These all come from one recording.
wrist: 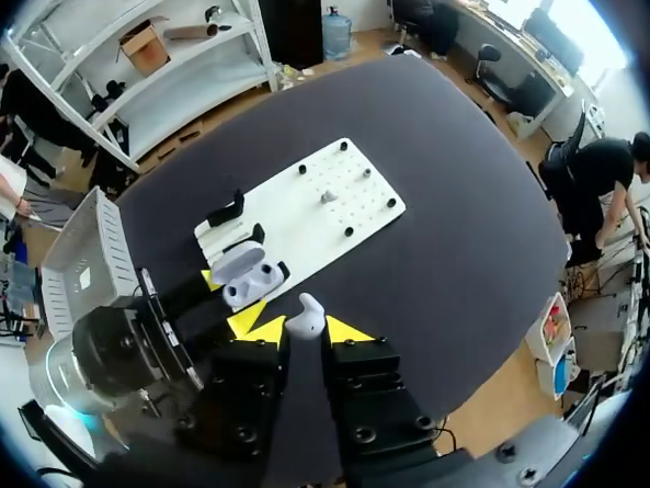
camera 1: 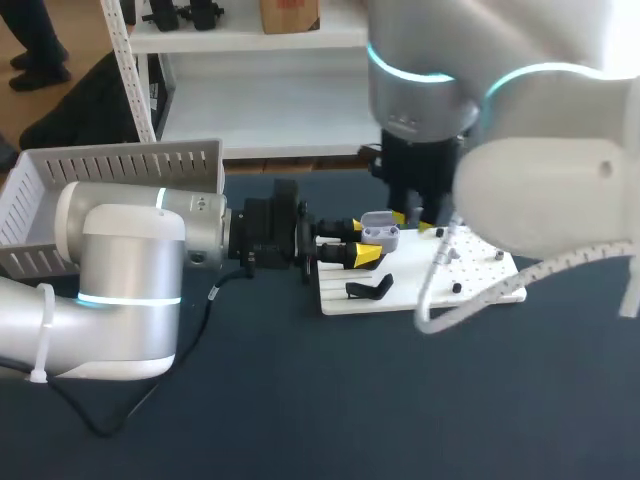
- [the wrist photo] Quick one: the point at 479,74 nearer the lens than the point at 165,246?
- No
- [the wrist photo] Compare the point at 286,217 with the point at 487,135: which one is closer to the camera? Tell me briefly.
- It's the point at 286,217.
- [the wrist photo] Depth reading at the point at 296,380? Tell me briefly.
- It's 28.7 centimetres away.
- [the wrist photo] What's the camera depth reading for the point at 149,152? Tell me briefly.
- Maybe 118.0 centimetres.
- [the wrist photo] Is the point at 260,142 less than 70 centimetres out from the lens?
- Yes
